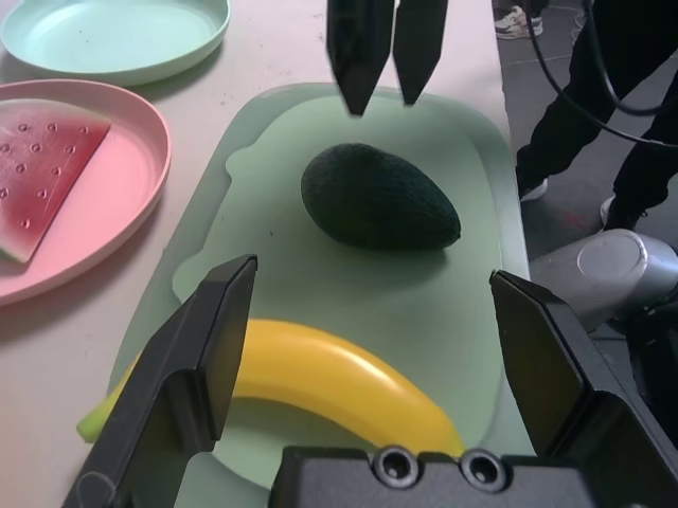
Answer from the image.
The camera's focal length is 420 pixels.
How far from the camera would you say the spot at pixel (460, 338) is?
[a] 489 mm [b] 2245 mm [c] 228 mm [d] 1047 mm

[c] 228 mm

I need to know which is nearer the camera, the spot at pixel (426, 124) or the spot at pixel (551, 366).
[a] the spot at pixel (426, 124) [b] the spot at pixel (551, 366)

[b] the spot at pixel (551, 366)

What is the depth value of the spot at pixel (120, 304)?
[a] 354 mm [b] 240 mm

[b] 240 mm

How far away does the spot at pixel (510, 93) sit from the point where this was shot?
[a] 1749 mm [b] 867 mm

[a] 1749 mm

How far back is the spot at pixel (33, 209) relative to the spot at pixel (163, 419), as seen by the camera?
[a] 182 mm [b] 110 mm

[a] 182 mm

